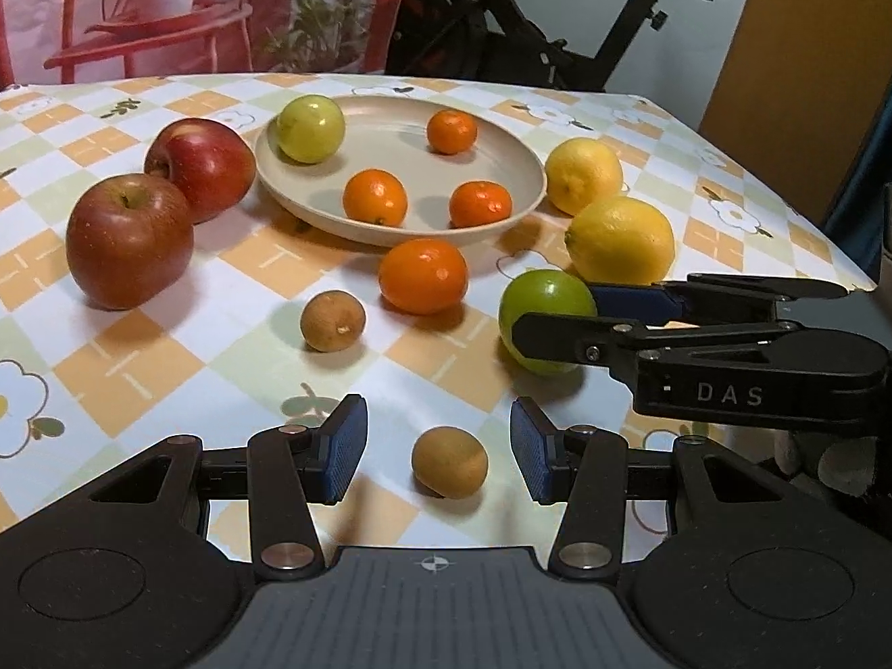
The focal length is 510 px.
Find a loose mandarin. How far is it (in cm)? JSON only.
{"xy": [423, 276], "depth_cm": 23.7}
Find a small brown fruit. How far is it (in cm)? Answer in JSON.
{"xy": [450, 461], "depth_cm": 17.1}
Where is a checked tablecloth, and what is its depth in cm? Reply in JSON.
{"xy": [41, 345], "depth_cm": 19.0}
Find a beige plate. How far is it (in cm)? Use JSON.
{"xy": [514, 156], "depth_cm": 37.3}
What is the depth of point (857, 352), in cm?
11.9
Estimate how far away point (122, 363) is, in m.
0.20
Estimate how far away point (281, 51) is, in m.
1.04
